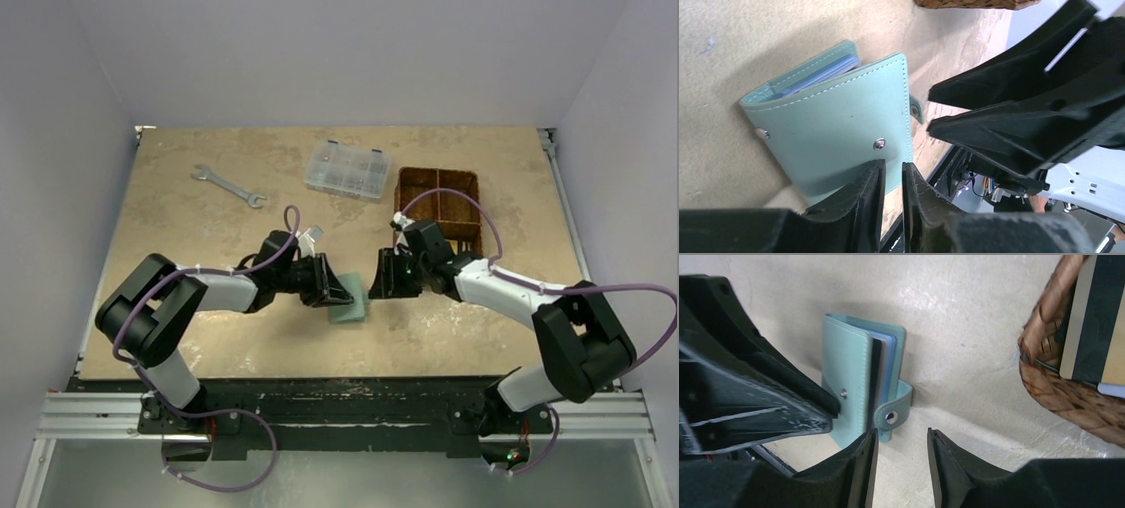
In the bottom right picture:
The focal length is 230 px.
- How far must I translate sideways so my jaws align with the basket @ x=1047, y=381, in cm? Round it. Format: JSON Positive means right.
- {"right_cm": 5}
